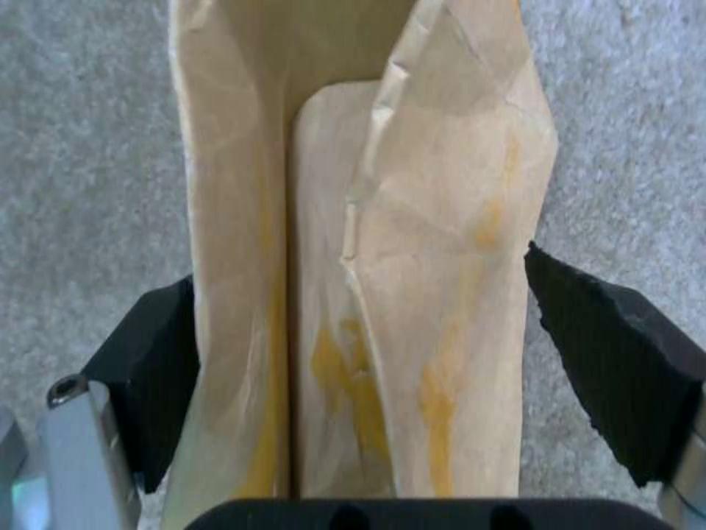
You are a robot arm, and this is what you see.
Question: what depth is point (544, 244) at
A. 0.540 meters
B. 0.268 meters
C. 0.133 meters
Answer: C

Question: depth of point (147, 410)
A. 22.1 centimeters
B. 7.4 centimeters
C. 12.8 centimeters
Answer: B

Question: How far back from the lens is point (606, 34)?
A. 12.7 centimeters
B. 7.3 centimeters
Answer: A

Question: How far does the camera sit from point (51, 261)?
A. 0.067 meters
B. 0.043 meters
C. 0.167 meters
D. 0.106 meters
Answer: C

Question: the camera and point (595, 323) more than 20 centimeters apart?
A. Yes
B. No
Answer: B

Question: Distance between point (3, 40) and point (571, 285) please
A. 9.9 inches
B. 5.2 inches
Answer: A

